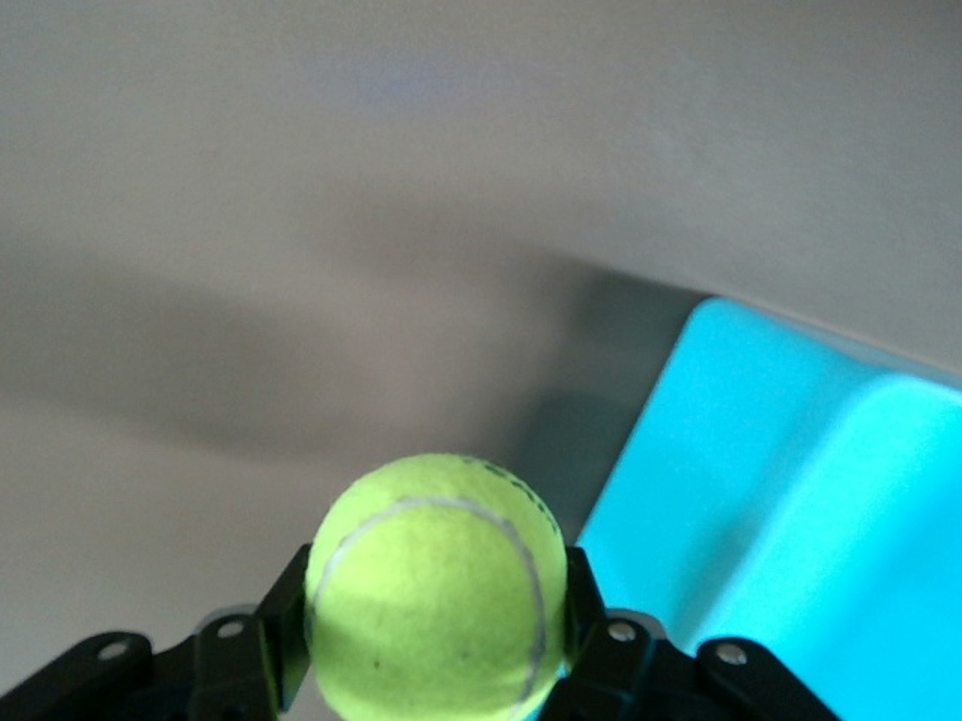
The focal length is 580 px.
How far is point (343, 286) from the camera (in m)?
0.208
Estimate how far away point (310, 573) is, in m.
0.131
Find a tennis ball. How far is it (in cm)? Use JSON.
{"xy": [436, 582], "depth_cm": 12.1}
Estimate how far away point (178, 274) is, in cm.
19.6
